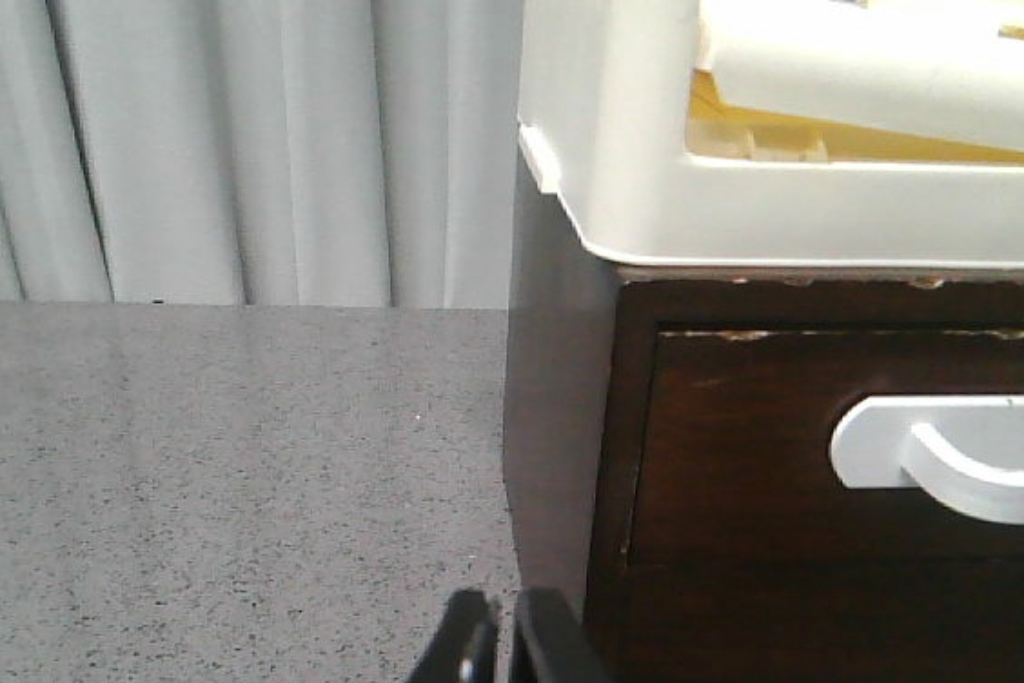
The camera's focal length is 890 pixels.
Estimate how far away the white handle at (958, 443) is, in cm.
25.9
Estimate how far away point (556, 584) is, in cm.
33.5
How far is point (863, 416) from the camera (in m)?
0.255
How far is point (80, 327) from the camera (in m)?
0.691
